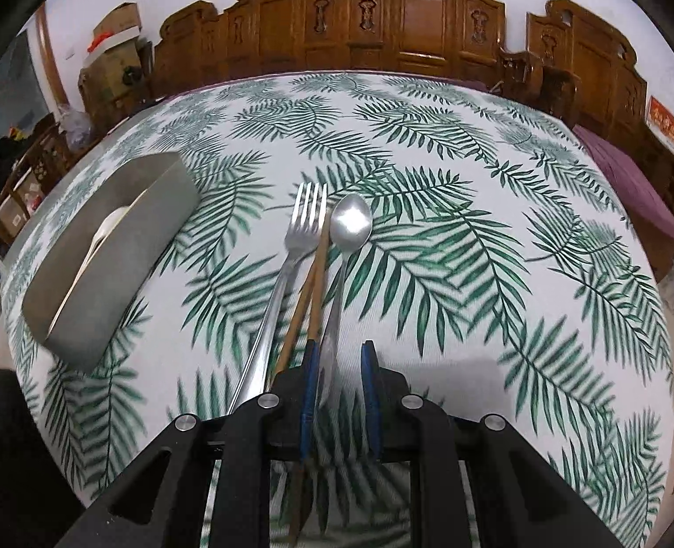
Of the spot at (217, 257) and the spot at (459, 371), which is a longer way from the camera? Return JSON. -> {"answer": "spot at (217, 257)"}
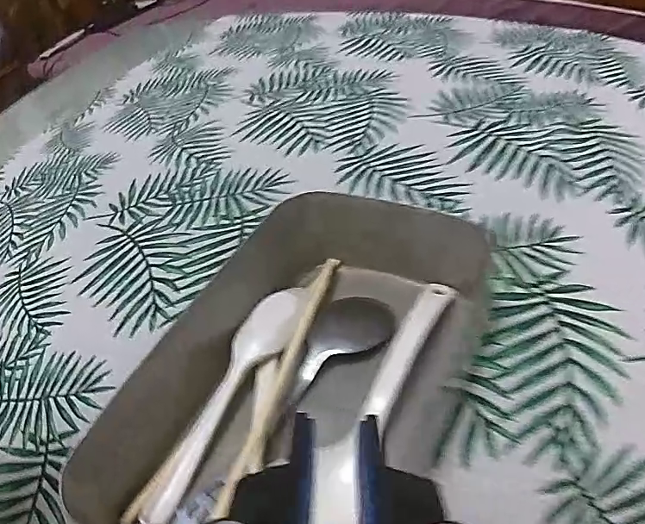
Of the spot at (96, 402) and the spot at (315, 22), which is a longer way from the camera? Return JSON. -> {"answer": "spot at (315, 22)"}
